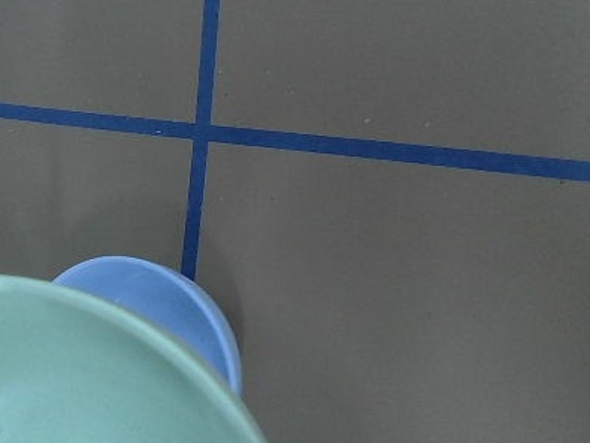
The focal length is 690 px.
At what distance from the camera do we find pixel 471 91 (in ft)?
1.218

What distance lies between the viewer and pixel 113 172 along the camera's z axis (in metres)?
0.436

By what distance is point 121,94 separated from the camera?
1.411ft

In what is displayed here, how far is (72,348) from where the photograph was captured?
0.180 m

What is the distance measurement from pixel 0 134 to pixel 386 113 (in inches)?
10.28

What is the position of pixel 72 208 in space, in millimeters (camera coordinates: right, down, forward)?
(-146, -8, 446)

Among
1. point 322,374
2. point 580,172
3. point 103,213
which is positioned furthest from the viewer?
point 103,213

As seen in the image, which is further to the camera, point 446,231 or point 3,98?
point 3,98

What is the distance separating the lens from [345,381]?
404 millimetres

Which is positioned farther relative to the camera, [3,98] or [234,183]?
[3,98]

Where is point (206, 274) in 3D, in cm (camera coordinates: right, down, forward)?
(-5.4, 3.3, 42.3)

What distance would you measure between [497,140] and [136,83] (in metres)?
0.216

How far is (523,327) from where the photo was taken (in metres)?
0.374

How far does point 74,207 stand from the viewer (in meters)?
0.446

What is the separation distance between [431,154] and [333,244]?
0.074m

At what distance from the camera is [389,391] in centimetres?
39.7

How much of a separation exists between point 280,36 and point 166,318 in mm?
179

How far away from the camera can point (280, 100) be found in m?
0.401

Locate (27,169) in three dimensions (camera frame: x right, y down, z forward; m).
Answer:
(-0.180, -0.035, 0.454)

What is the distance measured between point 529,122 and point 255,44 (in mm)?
157

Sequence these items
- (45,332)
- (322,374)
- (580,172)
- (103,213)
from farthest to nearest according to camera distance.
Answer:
(103,213), (322,374), (580,172), (45,332)

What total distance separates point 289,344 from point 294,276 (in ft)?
0.132
